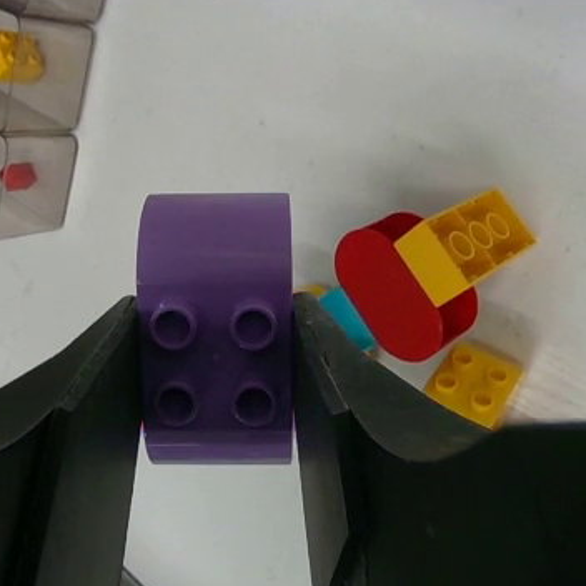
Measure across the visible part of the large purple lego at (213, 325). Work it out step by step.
Physical size ~ 5.8 cm
Opposite edges: (213, 195), (213, 461)
Size in the image = 461 - 195 = 266 px
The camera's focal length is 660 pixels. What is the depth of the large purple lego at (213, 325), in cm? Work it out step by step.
Distance from the camera = focal length * physical size / size in the image = 660 * 5.8 / 266 = 14.4 cm
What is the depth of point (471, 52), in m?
0.304
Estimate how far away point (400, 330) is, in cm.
28.3
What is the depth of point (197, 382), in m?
0.136
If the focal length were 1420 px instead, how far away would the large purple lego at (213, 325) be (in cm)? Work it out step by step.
Distance from the camera = focal length * physical size / size in the image = 1420 * 5.8 / 266 = 31.0 cm
